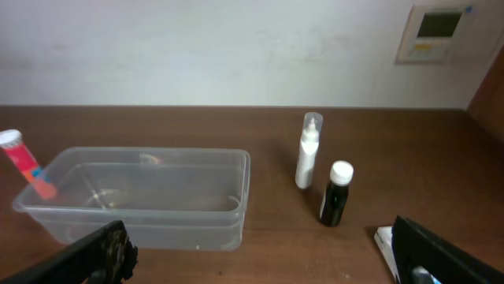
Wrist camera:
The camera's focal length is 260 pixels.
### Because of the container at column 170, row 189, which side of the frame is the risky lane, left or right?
Left.

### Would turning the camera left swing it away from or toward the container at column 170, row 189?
Toward.

